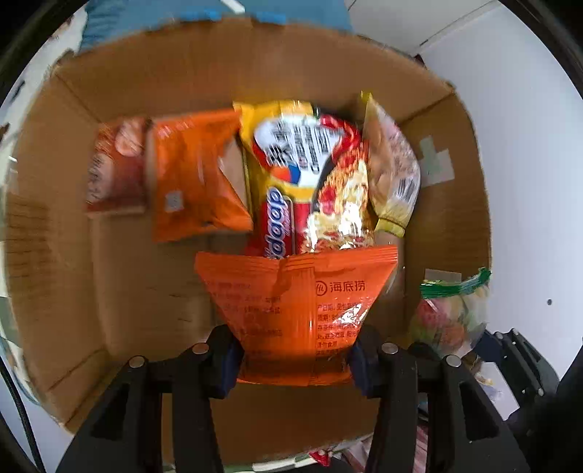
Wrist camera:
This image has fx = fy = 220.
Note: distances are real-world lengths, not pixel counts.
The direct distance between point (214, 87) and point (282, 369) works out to 19.3 centimetres.
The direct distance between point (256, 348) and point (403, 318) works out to 20.6 centimetres.
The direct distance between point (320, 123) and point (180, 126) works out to 11.9 centimetres.
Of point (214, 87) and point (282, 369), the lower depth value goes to point (282, 369).
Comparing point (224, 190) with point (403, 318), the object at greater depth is point (403, 318).
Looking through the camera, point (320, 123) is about 17.1 centimetres away.
